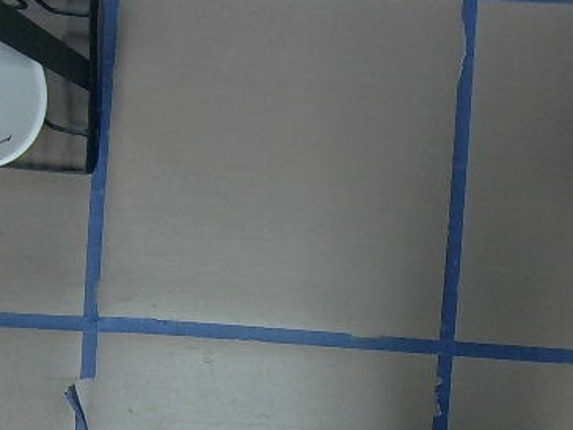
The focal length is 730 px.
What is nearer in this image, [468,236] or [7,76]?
[7,76]

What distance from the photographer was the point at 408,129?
1.606 feet

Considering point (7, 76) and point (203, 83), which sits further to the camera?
point (203, 83)

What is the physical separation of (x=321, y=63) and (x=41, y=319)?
0.841 feet

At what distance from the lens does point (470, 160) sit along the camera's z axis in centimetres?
48.5

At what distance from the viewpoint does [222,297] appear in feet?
1.611

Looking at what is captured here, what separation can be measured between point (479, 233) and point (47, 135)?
0.295m

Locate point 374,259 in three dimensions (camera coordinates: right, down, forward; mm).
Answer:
(59, 30, 485)

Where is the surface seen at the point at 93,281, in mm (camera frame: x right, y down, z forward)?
(-131, 46, 498)

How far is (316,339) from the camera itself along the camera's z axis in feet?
1.588

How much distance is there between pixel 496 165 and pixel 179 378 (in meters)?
0.257

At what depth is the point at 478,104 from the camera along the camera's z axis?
487 mm

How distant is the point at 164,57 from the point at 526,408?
1.112 ft

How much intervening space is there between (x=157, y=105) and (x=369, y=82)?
143mm

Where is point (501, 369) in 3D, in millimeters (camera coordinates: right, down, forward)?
(144, 103, 474)

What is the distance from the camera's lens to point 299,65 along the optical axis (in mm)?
498

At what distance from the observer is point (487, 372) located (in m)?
0.475

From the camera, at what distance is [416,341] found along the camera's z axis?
479 millimetres

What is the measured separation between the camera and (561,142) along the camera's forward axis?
1.581 ft

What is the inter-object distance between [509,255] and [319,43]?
190mm

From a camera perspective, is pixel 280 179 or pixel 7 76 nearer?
pixel 7 76
